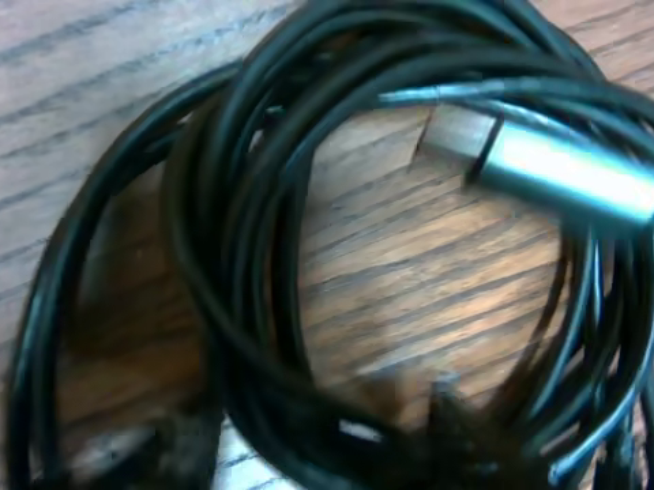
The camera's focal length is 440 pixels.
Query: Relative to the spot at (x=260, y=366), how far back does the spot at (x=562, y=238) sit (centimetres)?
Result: around 3.2 centimetres
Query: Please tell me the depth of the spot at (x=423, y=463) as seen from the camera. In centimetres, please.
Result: around 10.4 centimetres
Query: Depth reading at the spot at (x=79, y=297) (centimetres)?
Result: around 9.0 centimetres
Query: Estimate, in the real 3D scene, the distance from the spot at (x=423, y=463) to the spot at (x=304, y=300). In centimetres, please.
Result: around 4.8 centimetres
